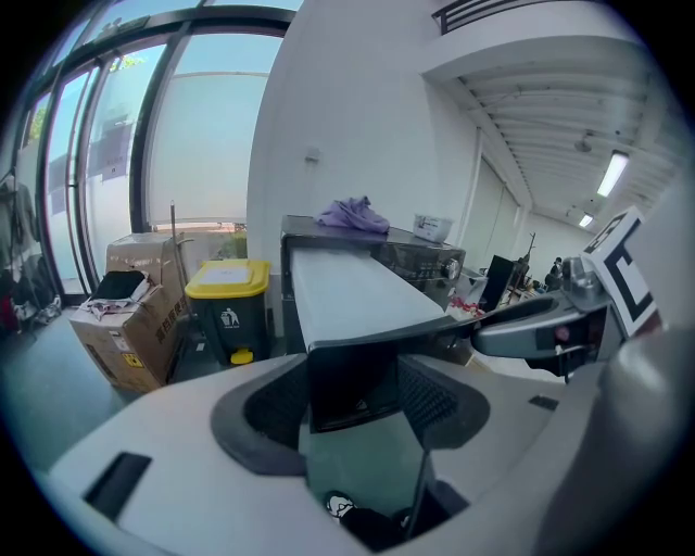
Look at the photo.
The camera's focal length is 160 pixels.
Operator: How far apart are the panel seen at (351, 374) and point (217, 269) in real space, point to point? A rough figure will do.
Robot: 89 centimeters.
Operator: What depth does the camera see point (440, 370) at? A rough figure will do.
Robot: 6 centimeters.
Operator: Please report the distance between the lens and the panel seen at (351, 374). A rough figure will do.
Robot: 9 centimeters.
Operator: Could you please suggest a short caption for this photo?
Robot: Gripper's wide-angle view of a bright indoor workspace
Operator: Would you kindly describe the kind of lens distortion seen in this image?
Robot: Strong fisheye curvature with dark corners.
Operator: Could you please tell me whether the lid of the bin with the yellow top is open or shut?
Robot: It is shut.
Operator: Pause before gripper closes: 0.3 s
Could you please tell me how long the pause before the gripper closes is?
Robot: The pause before the gripper closes is 0.3 s.
Operator: Compute the depth of point (368, 254) in camera coordinates. A rough figure will do.
Robot: 36 centimeters.
